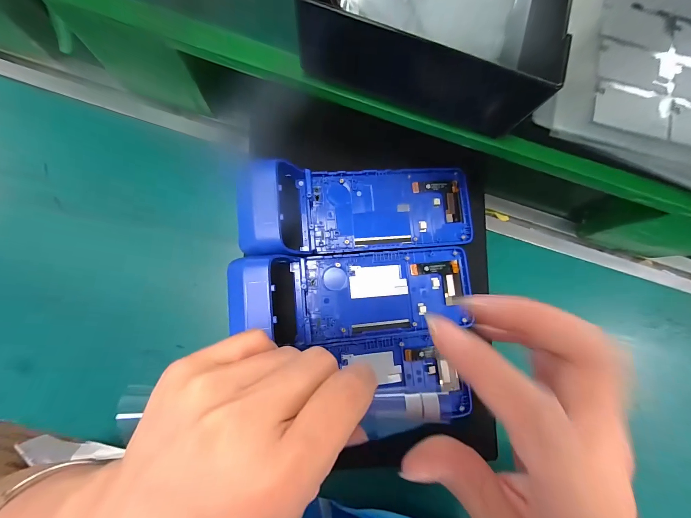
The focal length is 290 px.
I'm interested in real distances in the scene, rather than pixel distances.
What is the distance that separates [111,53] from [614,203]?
0.502 m

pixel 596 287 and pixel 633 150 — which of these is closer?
pixel 633 150

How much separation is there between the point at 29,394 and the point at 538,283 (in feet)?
2.674

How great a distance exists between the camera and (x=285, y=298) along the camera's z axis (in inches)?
10.98

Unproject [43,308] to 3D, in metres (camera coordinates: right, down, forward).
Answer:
(-0.494, 0.080, 0.478)

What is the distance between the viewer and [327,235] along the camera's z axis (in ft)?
0.935

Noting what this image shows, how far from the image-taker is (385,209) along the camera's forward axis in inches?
11.71

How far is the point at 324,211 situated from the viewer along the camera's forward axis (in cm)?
28.8

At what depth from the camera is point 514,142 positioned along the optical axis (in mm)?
221

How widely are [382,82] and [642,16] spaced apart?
20.4 centimetres

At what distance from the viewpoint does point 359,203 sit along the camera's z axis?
29.3cm

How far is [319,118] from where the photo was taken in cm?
33.0

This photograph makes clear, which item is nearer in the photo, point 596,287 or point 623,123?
point 623,123

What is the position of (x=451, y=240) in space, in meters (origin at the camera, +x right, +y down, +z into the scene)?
(0.108, -0.019, 0.299)

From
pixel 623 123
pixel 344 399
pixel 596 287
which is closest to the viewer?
pixel 344 399

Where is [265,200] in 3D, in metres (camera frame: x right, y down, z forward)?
(-0.064, -0.047, 0.235)

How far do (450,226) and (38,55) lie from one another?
0.441 meters

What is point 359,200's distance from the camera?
0.294m

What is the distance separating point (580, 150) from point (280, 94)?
0.894ft

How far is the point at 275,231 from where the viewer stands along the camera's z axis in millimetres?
236

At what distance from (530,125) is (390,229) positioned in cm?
13.9

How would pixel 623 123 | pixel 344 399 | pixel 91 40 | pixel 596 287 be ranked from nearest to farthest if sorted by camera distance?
1. pixel 344 399
2. pixel 623 123
3. pixel 91 40
4. pixel 596 287

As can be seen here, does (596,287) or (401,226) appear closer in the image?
(401,226)
